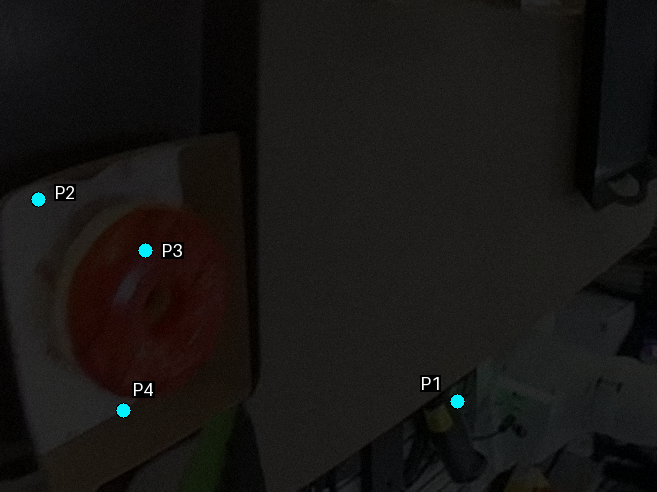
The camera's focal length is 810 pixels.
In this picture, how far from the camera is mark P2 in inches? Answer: 12.6
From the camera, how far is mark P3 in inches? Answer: 13.9
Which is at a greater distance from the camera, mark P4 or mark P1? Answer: mark P1
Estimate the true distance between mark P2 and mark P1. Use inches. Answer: 29.7
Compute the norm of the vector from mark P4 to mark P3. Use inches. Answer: 3.8
